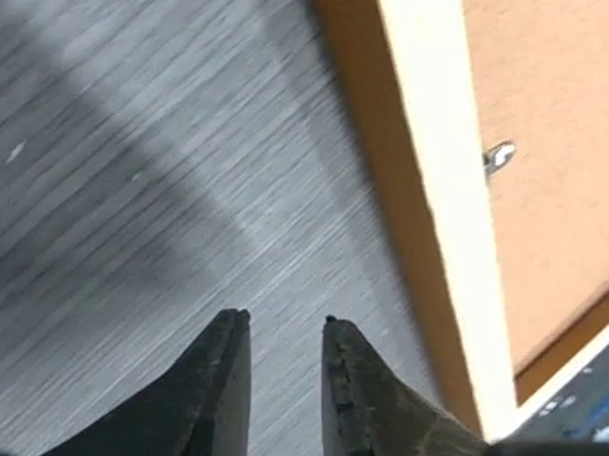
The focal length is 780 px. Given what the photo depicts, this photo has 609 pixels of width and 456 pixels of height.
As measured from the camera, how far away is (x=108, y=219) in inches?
5.17

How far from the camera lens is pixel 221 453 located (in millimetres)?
96

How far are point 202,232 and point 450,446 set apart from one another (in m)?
0.076

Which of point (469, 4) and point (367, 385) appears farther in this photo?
point (469, 4)

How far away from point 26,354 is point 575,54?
5.28 inches

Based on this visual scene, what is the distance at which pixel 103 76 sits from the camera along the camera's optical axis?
4.51 inches

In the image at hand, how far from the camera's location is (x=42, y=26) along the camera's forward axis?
10.5 cm

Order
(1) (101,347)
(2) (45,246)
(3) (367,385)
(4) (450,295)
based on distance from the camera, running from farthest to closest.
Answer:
(4) (450,295)
(1) (101,347)
(2) (45,246)
(3) (367,385)

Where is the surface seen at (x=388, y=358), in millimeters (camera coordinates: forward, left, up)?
(227, -24, -38)

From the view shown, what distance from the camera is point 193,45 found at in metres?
0.121

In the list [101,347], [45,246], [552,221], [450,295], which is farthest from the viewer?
[552,221]

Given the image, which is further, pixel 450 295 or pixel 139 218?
pixel 450 295

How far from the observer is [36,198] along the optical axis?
0.393ft

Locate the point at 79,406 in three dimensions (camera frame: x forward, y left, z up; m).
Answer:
(0.155, 0.045, -0.036)

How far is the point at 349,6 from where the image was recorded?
4.77 inches

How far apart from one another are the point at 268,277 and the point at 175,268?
0.026m

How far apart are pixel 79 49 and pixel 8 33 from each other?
0.011 meters

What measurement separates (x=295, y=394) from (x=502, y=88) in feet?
0.309

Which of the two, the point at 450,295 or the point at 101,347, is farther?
the point at 450,295

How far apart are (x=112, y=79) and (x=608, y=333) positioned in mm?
225

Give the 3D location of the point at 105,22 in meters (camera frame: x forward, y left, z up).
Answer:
(0.110, 0.028, 0.029)

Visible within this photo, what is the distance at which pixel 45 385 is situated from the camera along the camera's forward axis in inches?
5.71

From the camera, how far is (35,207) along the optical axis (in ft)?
0.395
